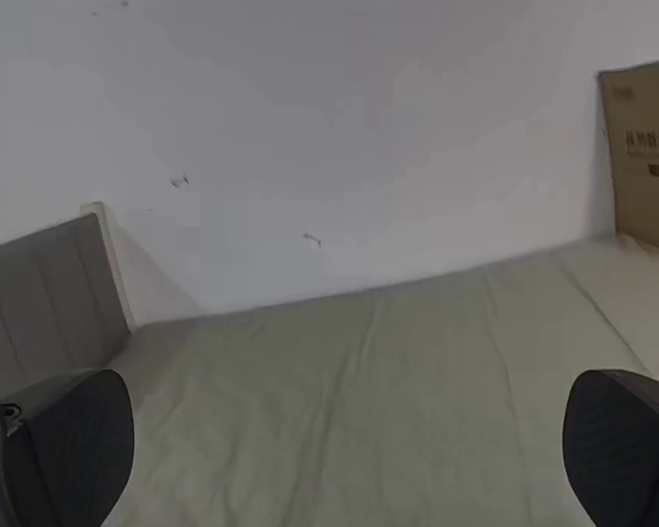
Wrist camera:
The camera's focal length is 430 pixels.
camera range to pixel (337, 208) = 1.140 metres
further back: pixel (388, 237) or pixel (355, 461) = Pixel (388, 237)
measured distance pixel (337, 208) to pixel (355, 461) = 0.720 metres
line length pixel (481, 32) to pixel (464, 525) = 1.110 metres
